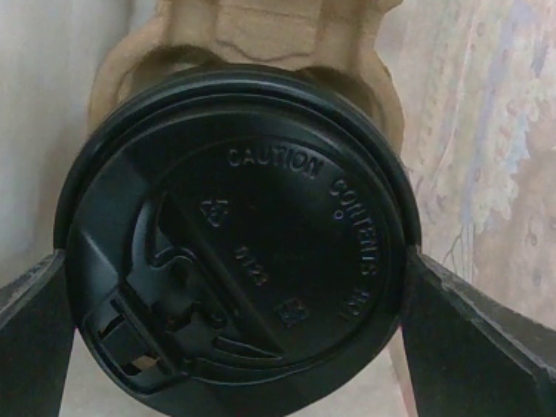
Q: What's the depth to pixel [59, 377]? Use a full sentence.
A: The z-distance from the camera to pixel [59, 377] is 12.7cm.
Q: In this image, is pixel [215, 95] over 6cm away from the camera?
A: Yes
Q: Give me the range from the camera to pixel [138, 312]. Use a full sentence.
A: The range from the camera to pixel [138, 312] is 14.3cm.
